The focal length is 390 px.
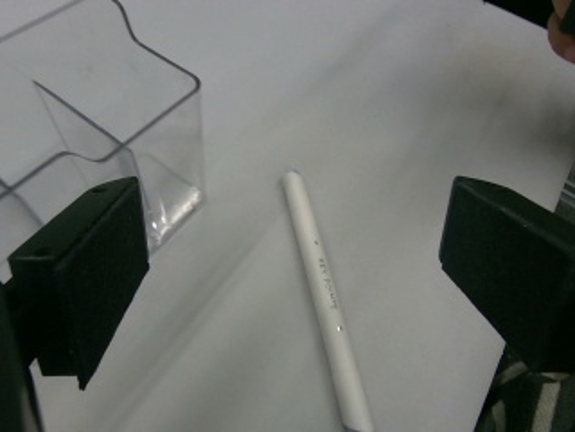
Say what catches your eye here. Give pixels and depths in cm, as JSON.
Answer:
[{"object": "pen", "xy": [322, 288], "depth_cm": 20.7}, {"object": "box", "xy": [49, 116], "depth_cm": 17.6}]

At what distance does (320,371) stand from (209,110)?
0.611 feet

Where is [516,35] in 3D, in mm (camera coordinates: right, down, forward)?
(205, -162, 358)

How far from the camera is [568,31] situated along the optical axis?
0.488ft

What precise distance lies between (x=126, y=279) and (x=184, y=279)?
124 millimetres

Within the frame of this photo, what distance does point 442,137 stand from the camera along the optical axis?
11.18 inches

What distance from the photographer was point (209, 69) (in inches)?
11.64

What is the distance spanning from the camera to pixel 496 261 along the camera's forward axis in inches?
3.35

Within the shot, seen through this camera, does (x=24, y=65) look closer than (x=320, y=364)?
Yes

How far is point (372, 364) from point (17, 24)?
0.356m

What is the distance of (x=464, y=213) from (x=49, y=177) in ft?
0.391

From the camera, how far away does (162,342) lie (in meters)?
0.191

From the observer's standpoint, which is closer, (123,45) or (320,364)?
(123,45)

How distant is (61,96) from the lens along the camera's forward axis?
0.175m

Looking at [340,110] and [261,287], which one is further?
[340,110]

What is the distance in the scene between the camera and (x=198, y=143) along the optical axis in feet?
0.613

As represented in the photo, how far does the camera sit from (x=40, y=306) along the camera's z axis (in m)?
0.066

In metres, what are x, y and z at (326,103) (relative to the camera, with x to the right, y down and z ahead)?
(0.028, -0.083, 0.290)
